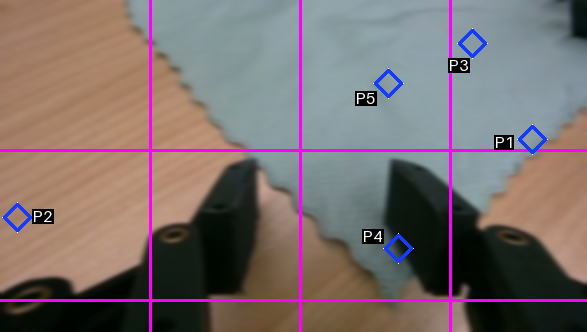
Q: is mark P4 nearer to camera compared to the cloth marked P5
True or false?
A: True
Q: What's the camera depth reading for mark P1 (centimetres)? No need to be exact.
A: Around 13 cm
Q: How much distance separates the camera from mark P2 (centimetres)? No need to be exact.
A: Around 11 cm
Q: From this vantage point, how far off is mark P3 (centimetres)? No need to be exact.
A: Around 16 cm
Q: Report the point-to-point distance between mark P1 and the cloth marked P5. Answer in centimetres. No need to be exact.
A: Around 6 cm
